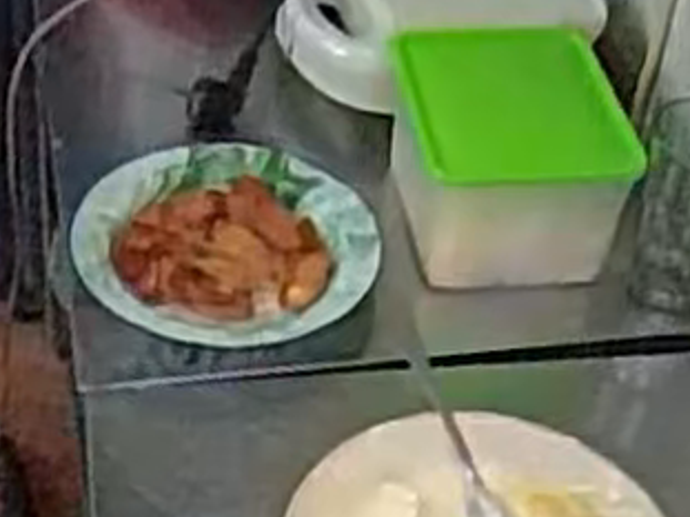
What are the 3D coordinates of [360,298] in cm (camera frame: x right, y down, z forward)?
(1.0, 2.7, 101.6)

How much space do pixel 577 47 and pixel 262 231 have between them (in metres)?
0.27

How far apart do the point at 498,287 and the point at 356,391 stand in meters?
0.16

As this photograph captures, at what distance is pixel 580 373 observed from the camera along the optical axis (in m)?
1.09

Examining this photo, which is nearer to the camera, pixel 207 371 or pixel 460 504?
pixel 460 504

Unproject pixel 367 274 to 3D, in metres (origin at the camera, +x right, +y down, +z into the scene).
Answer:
(0.015, 0.011, 1.044)

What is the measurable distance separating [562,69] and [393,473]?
1.205 feet

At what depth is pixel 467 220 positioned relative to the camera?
106.1 cm

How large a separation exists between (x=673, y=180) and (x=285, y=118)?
0.37m

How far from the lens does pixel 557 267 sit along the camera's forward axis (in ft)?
3.61

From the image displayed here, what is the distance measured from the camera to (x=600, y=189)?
106.0 cm

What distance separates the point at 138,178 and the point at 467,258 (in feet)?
0.81

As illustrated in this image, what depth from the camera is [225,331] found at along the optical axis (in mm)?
988

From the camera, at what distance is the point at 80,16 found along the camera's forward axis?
4.557 feet

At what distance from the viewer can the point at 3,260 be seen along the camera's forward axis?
78.79 inches

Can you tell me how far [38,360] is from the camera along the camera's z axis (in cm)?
196.5

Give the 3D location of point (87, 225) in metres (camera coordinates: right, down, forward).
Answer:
(-0.181, -0.023, 1.052)

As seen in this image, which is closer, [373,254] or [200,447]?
[200,447]

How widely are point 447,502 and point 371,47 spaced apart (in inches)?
15.46

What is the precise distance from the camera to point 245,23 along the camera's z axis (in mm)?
1355

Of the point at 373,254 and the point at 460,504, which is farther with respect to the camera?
the point at 373,254
